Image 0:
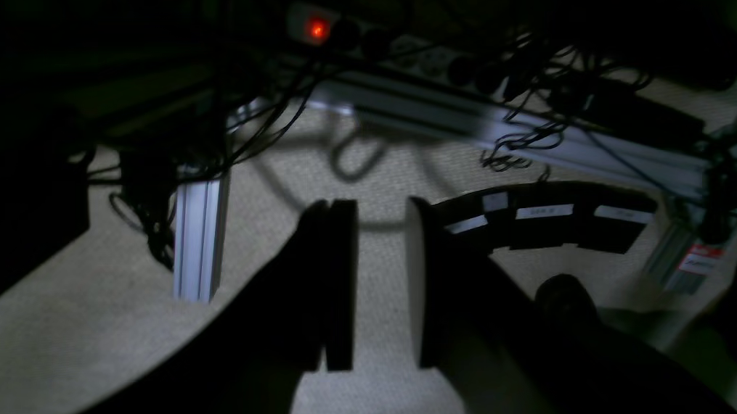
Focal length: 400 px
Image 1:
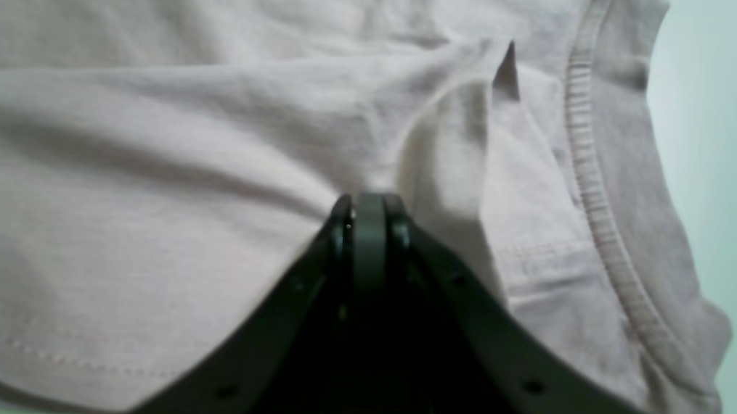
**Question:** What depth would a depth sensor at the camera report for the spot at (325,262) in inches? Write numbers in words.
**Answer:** three inches

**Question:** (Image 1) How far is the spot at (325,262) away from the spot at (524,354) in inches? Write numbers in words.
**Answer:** two inches

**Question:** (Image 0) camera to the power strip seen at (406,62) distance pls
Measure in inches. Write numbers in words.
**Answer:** twenty-two inches

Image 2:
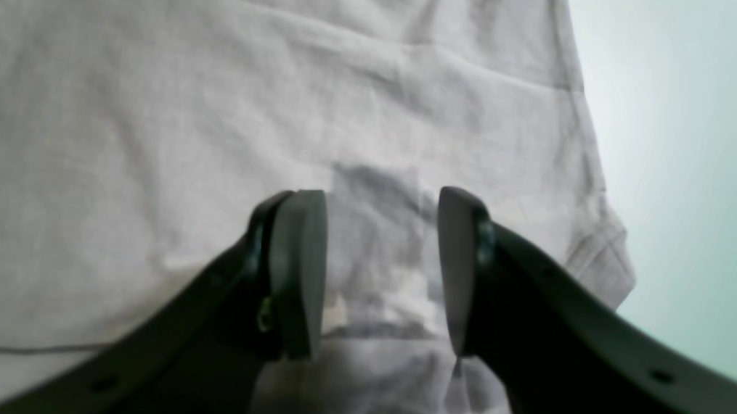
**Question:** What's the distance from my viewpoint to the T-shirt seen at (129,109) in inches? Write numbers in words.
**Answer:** six inches

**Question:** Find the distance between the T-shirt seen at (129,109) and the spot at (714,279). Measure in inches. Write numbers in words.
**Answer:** twelve inches

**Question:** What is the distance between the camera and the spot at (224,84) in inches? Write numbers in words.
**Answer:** seven inches

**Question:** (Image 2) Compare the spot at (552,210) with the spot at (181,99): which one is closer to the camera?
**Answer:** the spot at (181,99)

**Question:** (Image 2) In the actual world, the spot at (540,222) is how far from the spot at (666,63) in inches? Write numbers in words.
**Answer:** five inches

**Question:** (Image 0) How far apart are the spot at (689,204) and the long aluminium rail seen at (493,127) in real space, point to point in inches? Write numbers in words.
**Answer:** fourteen inches

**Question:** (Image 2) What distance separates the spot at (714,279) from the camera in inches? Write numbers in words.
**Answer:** nine inches

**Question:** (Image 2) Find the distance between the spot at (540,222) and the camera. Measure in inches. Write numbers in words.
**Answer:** eight inches

